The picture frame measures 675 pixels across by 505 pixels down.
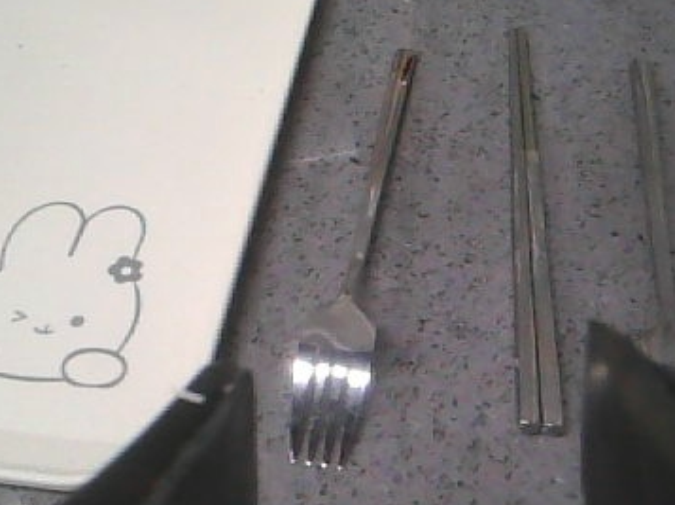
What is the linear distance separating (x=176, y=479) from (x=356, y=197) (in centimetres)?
26.3

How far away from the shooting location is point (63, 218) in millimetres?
346

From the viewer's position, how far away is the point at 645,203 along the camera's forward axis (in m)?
0.338

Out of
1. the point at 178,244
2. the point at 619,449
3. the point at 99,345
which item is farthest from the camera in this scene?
the point at 178,244

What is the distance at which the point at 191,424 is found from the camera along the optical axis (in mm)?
98

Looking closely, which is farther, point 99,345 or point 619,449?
point 99,345

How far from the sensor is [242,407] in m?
0.107

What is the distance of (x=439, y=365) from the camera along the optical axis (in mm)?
305

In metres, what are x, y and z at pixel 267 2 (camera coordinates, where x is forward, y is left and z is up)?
(0.410, 0.031, 0.111)

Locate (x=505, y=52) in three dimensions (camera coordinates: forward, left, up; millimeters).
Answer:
(390, -72, 86)

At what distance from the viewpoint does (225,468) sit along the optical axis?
0.332 ft

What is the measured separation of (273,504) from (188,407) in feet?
0.620

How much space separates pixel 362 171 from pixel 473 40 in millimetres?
88

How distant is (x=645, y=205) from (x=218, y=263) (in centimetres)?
15.7

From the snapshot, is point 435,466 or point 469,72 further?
point 469,72

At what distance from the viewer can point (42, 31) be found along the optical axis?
0.407 metres

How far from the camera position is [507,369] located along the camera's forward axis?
0.303 m

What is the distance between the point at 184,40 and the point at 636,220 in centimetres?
20.3

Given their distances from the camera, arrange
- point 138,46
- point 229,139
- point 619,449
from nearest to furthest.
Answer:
point 619,449 < point 229,139 < point 138,46

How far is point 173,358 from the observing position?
1.015 feet

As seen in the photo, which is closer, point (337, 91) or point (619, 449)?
point (619, 449)

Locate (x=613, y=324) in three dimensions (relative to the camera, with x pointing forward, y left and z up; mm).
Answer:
(310, -92, -24)
